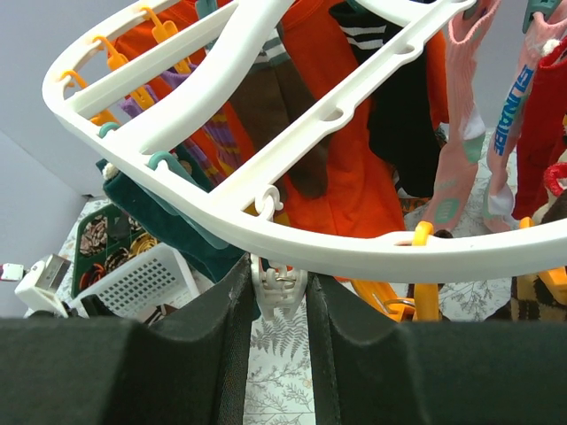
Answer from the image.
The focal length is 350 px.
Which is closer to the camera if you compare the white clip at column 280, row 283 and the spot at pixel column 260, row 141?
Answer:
That's the white clip at column 280, row 283.
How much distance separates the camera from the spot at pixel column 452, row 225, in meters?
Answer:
0.540m.
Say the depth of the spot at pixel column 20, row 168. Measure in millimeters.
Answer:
Roughly 878mm.
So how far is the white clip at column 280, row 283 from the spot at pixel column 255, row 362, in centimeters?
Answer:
About 47.6cm apart.
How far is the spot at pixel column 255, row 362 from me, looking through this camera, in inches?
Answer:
I'd estimate 21.7in.
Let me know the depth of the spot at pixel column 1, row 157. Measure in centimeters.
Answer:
I'd say 83.5cm.
